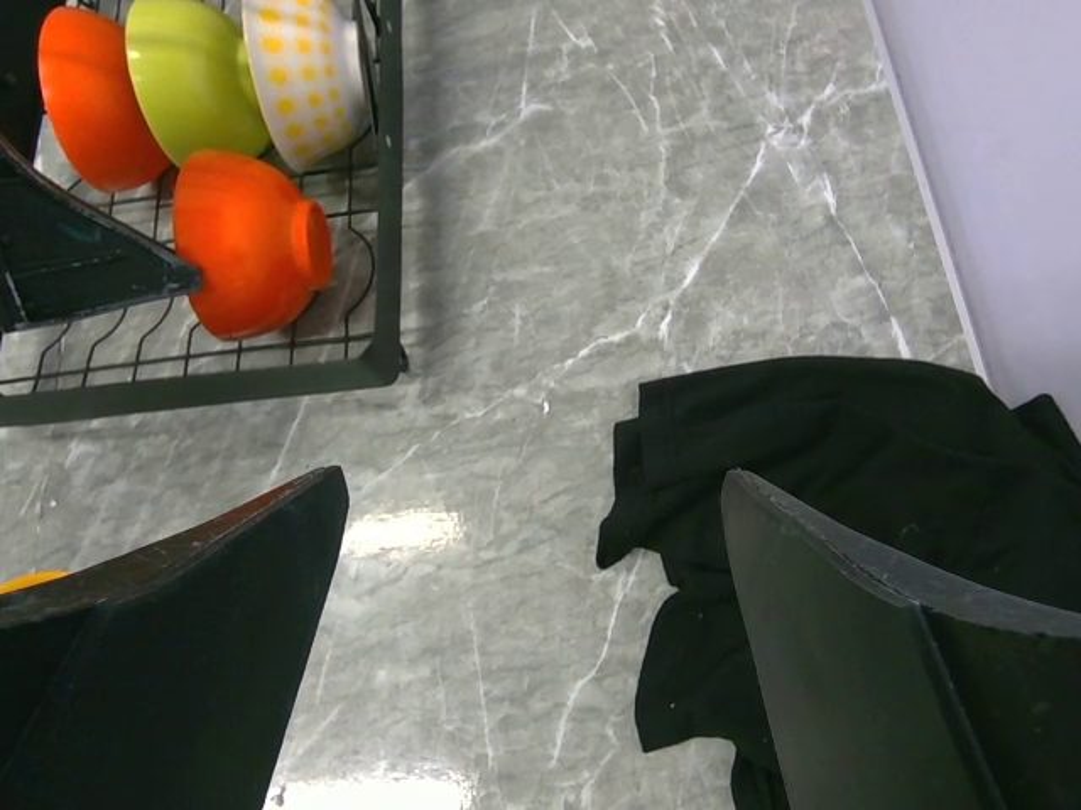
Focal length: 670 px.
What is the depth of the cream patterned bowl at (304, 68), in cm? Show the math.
Physical size ≈ 6.6 cm
Opposite edges: (255, 88), (364, 74)
Size in the image = √((364 - 255)² + (88 - 74)²) = 110 px
Distance = focal length · physical size / size in the image = 670 · 6.6 / 110 = 40.2 cm
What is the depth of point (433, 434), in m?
0.419
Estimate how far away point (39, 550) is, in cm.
42.3
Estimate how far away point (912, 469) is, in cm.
35.3
